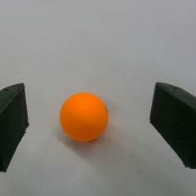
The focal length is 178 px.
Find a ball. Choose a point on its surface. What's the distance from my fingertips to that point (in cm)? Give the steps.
Where the fingertips would meet: pixel (90, 108), depth ≈ 11.2 cm
Ball: pixel (84, 117), depth ≈ 13.3 cm
Forward = object depth − fingertip depth = 13.3 − 11.2 = 2.1 cm
Right of the fingertips ≈ -0.3 cm
Down from the fingertips ≈ 0.8 cm
Distance = √(forward² + right² + down²) = √(2.1² + (-0.3)² + 0.8²) = 2.3 cm
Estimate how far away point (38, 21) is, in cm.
26.7
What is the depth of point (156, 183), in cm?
12.7
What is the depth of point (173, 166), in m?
0.13
